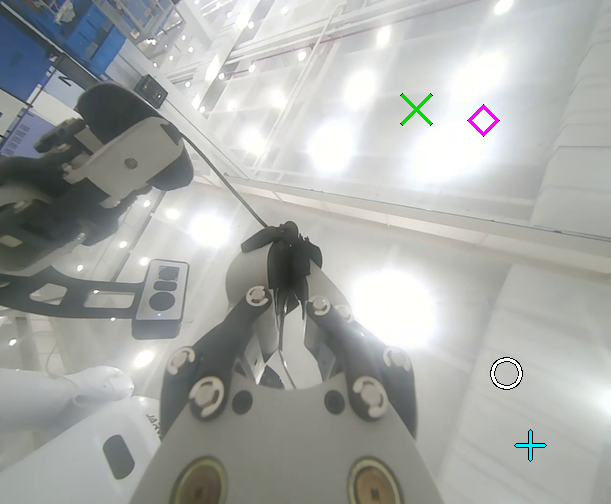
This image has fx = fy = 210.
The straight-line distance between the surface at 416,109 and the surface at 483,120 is 84 centimeters.
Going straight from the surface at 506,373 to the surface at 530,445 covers 37 centimeters.
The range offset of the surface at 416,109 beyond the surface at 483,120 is 56 centimeters.
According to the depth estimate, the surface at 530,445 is 128 centimeters from the camera.
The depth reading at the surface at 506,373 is 147 centimeters.
